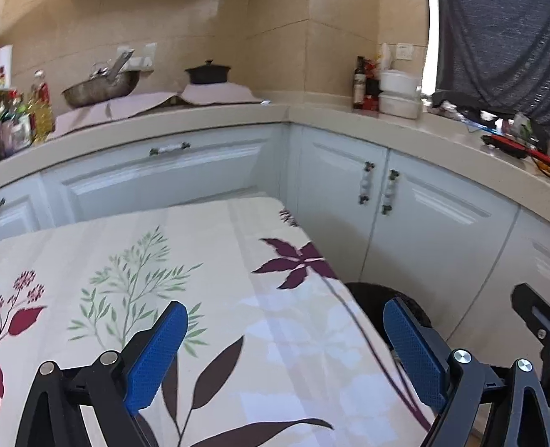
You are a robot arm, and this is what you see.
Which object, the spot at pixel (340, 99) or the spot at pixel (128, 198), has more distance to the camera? The farther one is the spot at pixel (340, 99).
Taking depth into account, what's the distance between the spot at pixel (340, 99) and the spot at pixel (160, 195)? Somewhere around 801 millimetres.
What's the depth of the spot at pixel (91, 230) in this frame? I'd estimate 408 millimetres.
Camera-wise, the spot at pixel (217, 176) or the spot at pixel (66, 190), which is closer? Looks like the spot at pixel (66, 190).
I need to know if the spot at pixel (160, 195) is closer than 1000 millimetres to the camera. yes
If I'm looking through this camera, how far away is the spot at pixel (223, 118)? Its depth is about 691 millimetres.
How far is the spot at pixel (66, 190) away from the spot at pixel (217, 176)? About 470 millimetres, straight-line.
